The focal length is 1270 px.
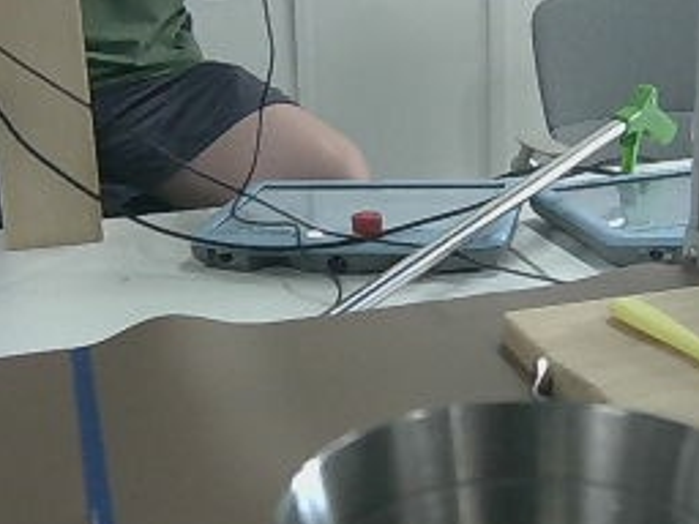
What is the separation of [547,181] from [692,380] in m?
0.65

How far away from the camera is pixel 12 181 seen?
1.25m

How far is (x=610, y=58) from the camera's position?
94.14 inches

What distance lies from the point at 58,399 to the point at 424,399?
0.18m

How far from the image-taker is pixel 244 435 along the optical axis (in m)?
0.58

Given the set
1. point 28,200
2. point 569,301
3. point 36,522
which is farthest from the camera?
point 28,200

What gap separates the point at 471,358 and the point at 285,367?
3.75 inches

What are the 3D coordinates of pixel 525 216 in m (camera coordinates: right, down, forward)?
(0.179, -0.046, 1.282)

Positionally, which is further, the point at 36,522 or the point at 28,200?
the point at 28,200

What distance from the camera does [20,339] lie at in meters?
1.03

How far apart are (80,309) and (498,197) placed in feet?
1.25

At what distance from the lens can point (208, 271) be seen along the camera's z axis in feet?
3.85

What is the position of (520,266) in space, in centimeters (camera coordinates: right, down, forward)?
(15.3, 0.4, 113.1)

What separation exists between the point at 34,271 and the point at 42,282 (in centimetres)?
4.2

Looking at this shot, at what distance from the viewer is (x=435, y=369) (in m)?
0.64

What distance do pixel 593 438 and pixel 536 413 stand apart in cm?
1.1

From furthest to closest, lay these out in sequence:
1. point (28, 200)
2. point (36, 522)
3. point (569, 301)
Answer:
1. point (28, 200)
2. point (569, 301)
3. point (36, 522)

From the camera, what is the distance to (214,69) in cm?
163.3

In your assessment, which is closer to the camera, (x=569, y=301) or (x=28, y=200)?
(x=569, y=301)

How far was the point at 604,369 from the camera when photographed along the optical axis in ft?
1.91

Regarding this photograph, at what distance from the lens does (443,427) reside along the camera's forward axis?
0.23m

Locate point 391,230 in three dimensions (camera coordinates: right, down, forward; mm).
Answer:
(39, -28, 1145)
